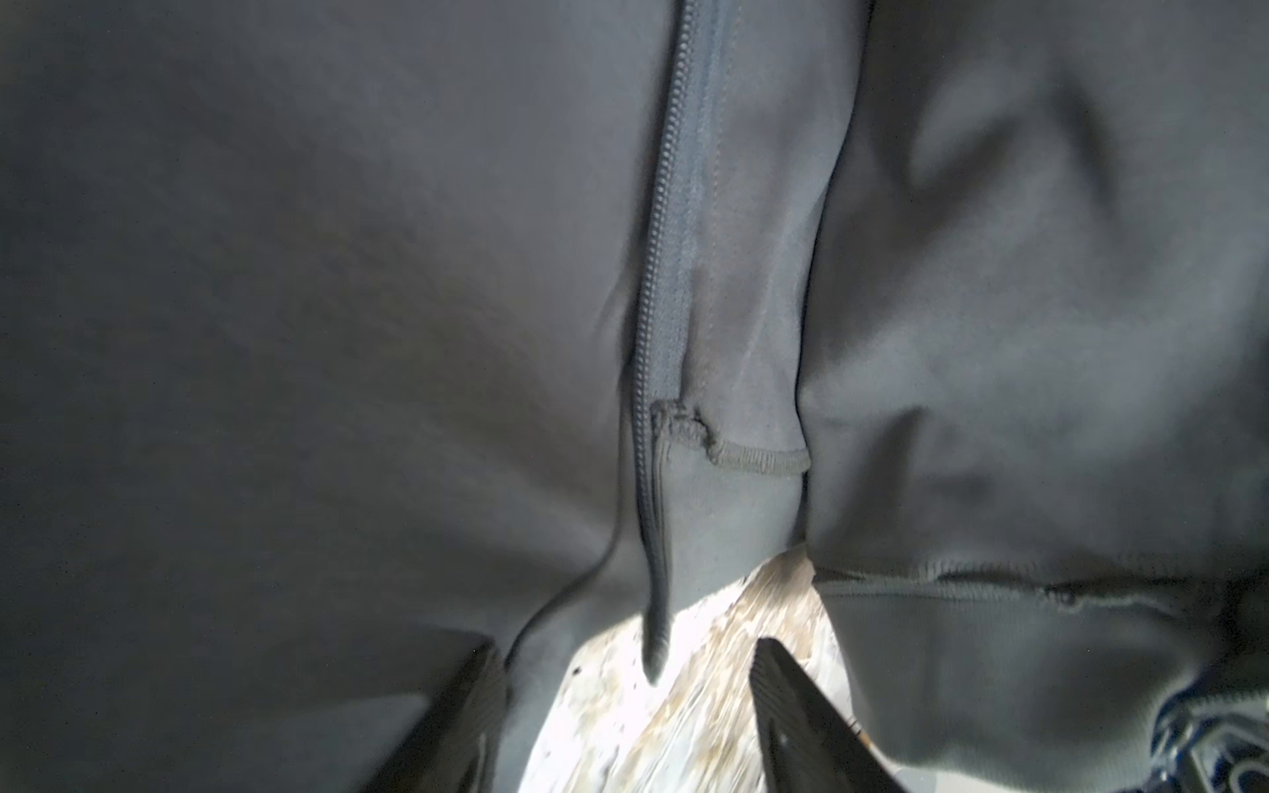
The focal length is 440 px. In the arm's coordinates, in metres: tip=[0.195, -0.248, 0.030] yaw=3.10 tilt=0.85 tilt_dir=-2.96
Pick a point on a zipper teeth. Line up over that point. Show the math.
Zipper teeth: pixel (650, 521)
Spot straight below the gripper: (560, 629)
Error right in the picture ≈ 0.028 m
Error up in the picture ≈ 0.016 m
Picture right, in the arm's axes = (cos(yaw), sin(yaw)) = (cos(3.10), sin(3.10)) = (-0.999, 0.042)
Picture up, in the arm's axes = (-sin(yaw), cos(yaw)) = (-0.042, -0.999)
Move = error right × picture right + error up × picture up = 0.028 × (-0.999, 0.042) + 0.016 × (-0.042, -0.999) = (-0.029, -0.015) m
New position = tip + move = (0.195, -0.248) + (-0.029, -0.015) = (0.166, -0.263) m
Length of the move = √((-0.029)² + (-0.015)²) = 0.033 m
Lined up already (within 0.02 m)? 0.033 ≥ 0.02, so no
